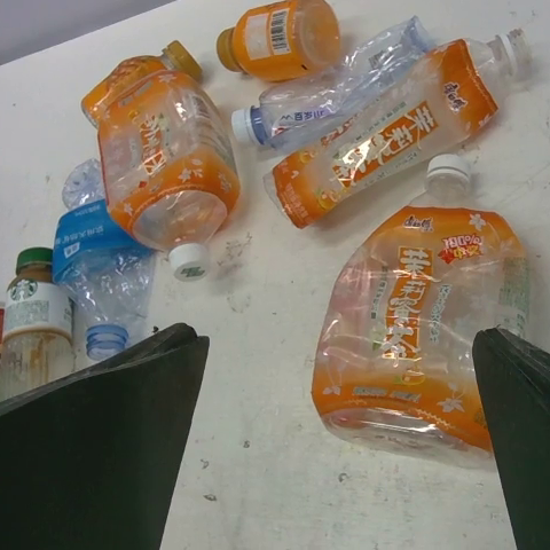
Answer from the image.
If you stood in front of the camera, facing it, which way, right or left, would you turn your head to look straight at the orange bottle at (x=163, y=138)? Right.
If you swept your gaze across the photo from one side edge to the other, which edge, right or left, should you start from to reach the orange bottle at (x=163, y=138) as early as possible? Left.
